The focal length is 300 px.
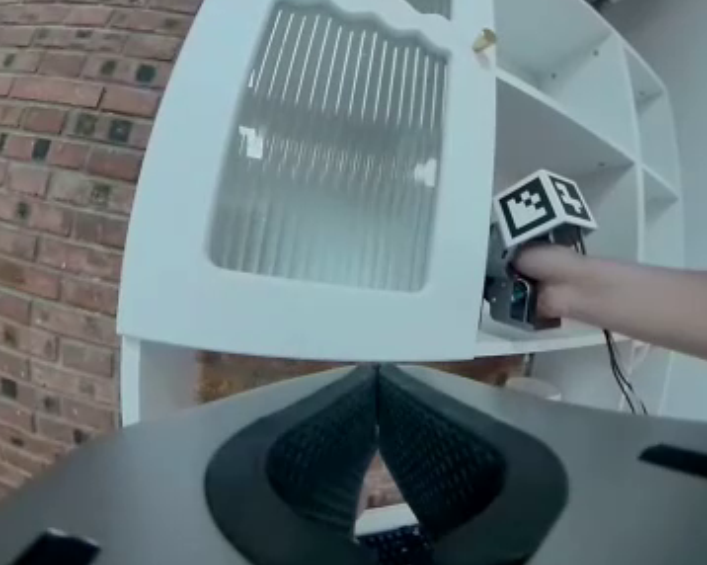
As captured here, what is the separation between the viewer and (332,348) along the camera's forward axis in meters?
0.241

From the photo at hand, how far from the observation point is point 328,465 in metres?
0.090

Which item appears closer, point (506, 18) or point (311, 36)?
point (311, 36)

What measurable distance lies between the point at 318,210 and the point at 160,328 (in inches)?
5.89

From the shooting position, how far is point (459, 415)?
0.078 m

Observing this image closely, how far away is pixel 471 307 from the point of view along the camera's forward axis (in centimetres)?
26.8

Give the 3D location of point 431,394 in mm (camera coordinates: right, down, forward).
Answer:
(24, 36, 93)

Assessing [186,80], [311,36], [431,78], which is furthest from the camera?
[431,78]

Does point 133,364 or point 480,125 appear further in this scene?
point 480,125

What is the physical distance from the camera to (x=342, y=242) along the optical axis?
0.240 m

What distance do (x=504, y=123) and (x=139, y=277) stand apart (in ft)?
1.581

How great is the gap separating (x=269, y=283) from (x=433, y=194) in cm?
15.9

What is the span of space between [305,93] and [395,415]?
240 mm

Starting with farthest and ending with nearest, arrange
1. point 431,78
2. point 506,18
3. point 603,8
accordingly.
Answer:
point 603,8
point 506,18
point 431,78

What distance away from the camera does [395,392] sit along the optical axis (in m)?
0.101

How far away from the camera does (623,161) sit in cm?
39.3

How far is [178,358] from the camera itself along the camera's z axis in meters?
0.366

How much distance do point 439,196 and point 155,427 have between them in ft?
0.821

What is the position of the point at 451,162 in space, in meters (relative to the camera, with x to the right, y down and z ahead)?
(0.090, -0.109, 0.250)

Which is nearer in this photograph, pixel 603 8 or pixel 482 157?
pixel 482 157

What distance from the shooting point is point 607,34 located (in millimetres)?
377

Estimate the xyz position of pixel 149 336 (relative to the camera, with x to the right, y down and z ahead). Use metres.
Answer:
(-0.149, 0.044, 0.200)

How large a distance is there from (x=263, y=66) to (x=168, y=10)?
526mm
